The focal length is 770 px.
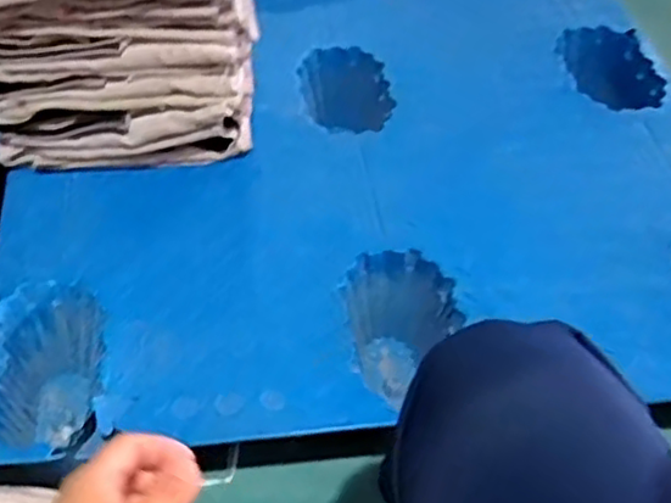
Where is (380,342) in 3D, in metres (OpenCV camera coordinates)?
(0.059, 0.123, 1.031)

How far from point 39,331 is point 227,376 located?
27.2 centimetres

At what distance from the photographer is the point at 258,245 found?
3.245 ft

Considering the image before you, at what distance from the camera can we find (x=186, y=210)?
3.363 feet

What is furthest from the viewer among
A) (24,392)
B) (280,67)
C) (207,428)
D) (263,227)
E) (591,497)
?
(280,67)

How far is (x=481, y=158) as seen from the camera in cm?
108.1

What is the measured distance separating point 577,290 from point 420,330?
0.639 feet

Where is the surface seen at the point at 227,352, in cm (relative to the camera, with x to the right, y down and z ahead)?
(-12.3, 11.4, 85.4)

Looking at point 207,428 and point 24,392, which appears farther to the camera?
point 24,392

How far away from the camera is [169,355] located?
846 millimetres

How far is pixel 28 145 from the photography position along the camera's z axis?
39.90 inches

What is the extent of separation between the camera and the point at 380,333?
1.045m

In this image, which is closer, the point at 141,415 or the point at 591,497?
the point at 591,497

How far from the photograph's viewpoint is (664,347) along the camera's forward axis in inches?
34.01

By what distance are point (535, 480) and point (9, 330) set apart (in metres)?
0.666

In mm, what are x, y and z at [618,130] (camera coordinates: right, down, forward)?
(389, -165, 1121)

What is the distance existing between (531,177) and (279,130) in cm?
36.4

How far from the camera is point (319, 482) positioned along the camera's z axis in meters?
0.895

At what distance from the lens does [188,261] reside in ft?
3.134

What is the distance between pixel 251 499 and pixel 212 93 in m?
0.513

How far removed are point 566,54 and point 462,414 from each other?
93.2 cm

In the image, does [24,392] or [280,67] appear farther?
[280,67]

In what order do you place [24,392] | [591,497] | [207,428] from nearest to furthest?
[591,497]
[207,428]
[24,392]
